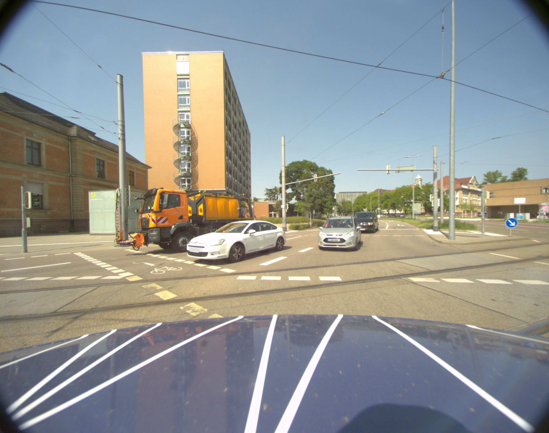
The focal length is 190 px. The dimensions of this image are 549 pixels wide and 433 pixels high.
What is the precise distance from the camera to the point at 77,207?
22144 mm

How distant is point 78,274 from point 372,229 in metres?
18.3

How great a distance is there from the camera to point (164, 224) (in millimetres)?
8602

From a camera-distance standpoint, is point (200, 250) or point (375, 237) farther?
point (375, 237)

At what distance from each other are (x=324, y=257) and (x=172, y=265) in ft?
20.0

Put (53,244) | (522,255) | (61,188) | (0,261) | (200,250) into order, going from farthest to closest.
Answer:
1. (61,188)
2. (53,244)
3. (0,261)
4. (522,255)
5. (200,250)

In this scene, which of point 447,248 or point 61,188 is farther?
point 61,188

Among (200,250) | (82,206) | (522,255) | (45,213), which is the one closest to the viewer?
(200,250)

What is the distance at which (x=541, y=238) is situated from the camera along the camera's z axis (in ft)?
42.8

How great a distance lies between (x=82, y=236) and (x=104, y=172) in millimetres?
11668

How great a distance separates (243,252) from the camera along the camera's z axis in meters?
6.82

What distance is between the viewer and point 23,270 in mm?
7016

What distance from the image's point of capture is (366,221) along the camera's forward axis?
17.5 m

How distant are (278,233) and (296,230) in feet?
50.8

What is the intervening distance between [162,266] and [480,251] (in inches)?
532

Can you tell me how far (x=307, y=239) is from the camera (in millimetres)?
15961

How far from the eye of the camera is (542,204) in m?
35.9

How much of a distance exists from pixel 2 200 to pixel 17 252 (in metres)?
11.4

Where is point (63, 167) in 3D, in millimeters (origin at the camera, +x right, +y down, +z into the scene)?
(-23424, -5630, 21261)

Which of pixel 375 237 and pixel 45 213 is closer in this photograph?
pixel 375 237

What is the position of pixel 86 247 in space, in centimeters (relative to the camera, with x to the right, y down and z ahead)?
(-1196, 183, 1217)

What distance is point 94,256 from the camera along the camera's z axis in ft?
31.4

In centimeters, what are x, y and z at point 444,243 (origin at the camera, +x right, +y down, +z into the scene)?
(917, 137, 1045)
